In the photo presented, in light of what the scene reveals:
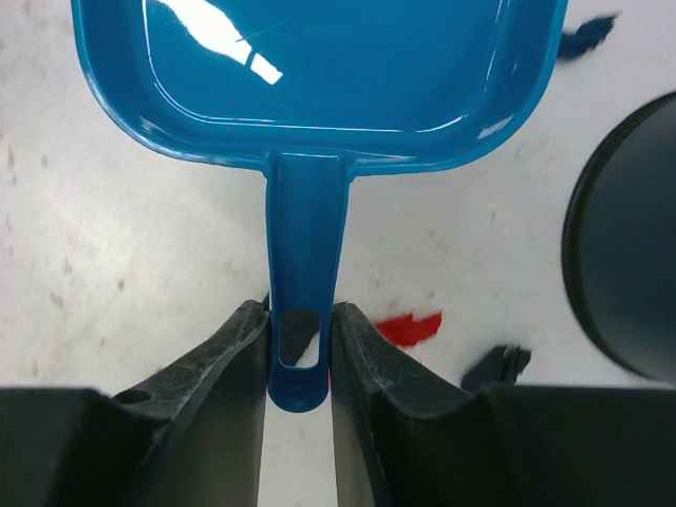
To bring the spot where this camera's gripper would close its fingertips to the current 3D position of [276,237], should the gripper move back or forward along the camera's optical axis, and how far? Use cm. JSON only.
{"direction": "back", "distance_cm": 3.1}

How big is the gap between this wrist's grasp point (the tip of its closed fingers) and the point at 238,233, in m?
0.18

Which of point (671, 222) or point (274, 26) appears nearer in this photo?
point (274, 26)

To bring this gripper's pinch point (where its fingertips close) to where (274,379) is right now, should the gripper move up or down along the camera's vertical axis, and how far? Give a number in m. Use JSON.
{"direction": "down", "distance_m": 0.019}

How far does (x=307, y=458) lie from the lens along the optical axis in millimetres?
347

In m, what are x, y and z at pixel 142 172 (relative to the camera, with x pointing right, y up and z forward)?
(-0.131, 0.054, 0.298)

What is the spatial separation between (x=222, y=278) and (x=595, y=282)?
0.26 metres

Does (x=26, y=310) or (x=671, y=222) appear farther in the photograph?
(x=26, y=310)

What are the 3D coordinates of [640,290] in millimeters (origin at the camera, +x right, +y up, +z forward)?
(187, -23, 295)

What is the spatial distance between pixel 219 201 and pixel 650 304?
0.919 feet

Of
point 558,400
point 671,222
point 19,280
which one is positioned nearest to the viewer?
point 558,400

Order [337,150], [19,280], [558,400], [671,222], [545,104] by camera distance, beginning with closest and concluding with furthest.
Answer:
[558,400], [337,150], [671,222], [19,280], [545,104]

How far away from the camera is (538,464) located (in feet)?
0.10

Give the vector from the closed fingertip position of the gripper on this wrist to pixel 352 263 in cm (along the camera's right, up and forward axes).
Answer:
(2.3, 1.1, 18.3)

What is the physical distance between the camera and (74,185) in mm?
292

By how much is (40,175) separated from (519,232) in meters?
0.34

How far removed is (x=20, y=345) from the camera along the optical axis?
0.30 metres

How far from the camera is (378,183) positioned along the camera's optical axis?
1.072 feet

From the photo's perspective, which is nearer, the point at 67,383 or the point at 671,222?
the point at 671,222

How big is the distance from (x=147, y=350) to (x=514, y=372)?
0.885 feet

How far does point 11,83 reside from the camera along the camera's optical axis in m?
0.28

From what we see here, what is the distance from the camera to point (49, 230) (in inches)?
11.53

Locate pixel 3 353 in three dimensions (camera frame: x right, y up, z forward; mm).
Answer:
(-230, -69, 298)

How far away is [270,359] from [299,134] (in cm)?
6.5

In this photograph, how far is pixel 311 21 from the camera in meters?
0.12

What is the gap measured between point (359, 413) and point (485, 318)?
29.7cm

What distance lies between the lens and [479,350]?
1.175ft
